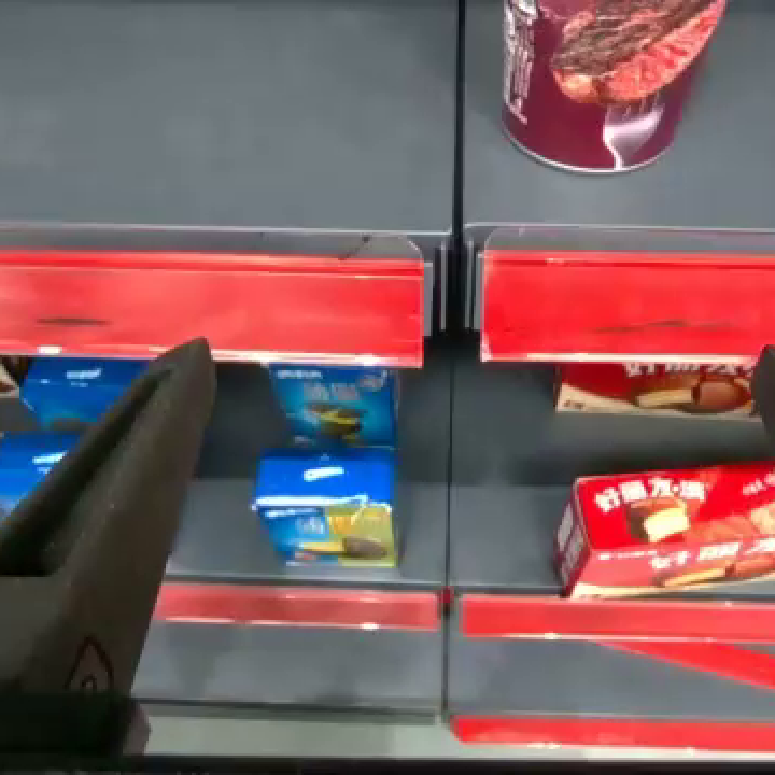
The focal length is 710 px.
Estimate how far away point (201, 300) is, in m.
0.247
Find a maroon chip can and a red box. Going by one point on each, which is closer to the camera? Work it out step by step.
Maroon chip can: pixel (601, 54), depth ≈ 22.1 cm
Red box: pixel (664, 530), depth ≈ 49.6 cm
Depths: 22.1 < 49.6
Closer: maroon chip can
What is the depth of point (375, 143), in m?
0.267
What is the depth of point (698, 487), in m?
0.510
